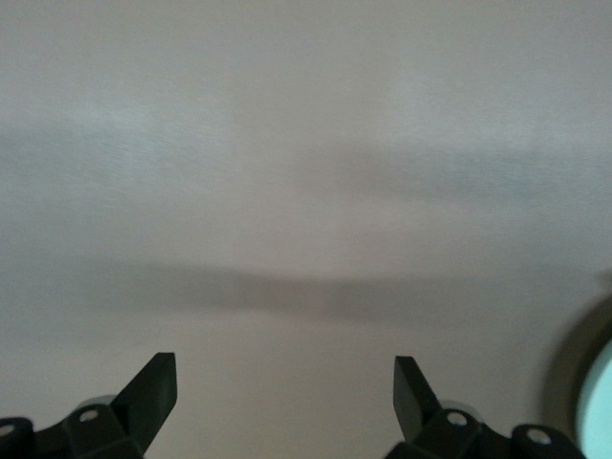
Operator: Depth check: which is nearer the camera, the spot at [422, 388] or the spot at [2, 145]?
Robot: The spot at [422, 388].
Operator: Give me the depth of the spot at [117, 291].
Robot: About 247 millimetres.
Operator: Estimate the distance between the camera and the spot at [567, 70].
Robot: About 226 millimetres.
